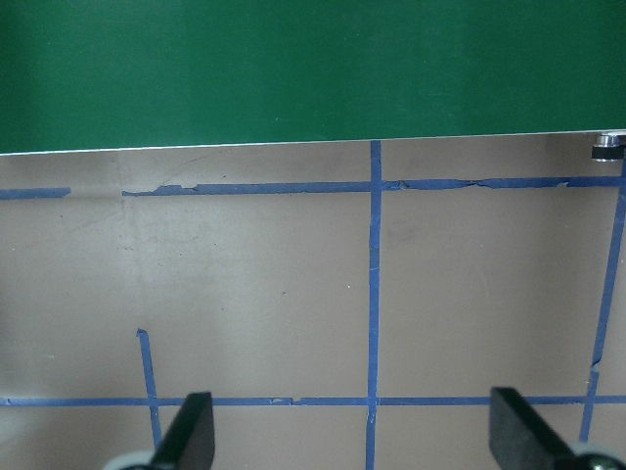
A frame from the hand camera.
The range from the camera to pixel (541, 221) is 44 cm.
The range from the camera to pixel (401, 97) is 35 cm.
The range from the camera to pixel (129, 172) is 44 cm.
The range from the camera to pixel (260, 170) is 44 cm.
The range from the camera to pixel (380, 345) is 48 cm.
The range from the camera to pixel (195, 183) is 44 cm.
